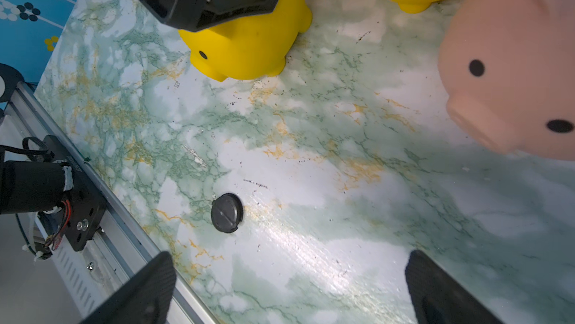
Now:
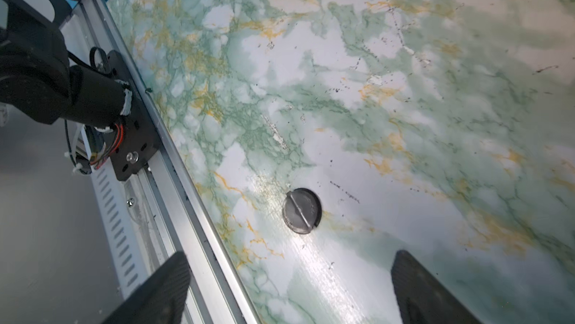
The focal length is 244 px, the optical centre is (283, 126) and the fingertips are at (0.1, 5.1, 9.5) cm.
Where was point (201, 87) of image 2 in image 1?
[129, 140]
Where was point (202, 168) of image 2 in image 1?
[145, 210]
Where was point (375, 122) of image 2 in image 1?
[264, 118]
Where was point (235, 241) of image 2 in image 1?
[184, 261]
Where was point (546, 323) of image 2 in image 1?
[403, 224]
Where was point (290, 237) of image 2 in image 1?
[224, 239]
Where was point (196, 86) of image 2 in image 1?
[125, 140]
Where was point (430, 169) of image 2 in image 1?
[308, 141]
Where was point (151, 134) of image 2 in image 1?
[97, 198]
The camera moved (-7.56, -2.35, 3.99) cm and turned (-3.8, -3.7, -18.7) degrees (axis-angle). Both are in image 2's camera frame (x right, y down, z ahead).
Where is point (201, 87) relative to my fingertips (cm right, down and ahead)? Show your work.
Match in image 1: (129, 140)
Lens distortion: small
Corrected for the turn = (129, 140) rotated by (3.8, 3.7, 18.7) degrees = (155, 78)
Shift in x = 155 - 201 = -46 px
Pixels from centre = 155 - 283 = -128 px
Depth = (focal length * move right - pixels from centre * move ahead) / shift = (244 * (-7.56) - (-128) * 3.99) / (-46) = (-1844.64 - (-510.72)) / (-46) = -1333.92 / (-46) = 29.0 cm
Right of the camera ≈ -9.8 cm
Down from the camera ≈ -4.3 cm
From the fingertips = (right, down, depth) - fingertips = (-9.8, -4.3, 29.0) - (0.1, 5.1, 9.5) = (-9.9, -9.4, 19.5) cm
Between the fingers? no
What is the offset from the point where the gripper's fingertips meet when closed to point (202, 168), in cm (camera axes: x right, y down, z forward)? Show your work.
Match in image 1: (145, 210)
Lens distortion: small
Corrected for the turn = (145, 210) rotated by (3.8, 3.7, 18.7) degrees = (151, 147)
Shift in x = 151 - 202 = -51 px
Pixels from centre = 151 - 283 = -132 px
Depth = (focal length * move right - pixels from centre * move ahead) / shift = (244 * (-7.56) - (-132) * 3.99) / (-51) = (-1844.64 - (-526.68)) / (-51) = -1317.96 / (-51) = 25.8 cm
Right of the camera ≈ -8.6 cm
Down from the camera ≈ 4.2 cm
From the fingertips = (right, down, depth) - fingertips = (-8.6, 4.2, 25.8) - (0.1, 5.1, 9.5) = (-8.7, -0.9, 16.3) cm
Between the fingers? no
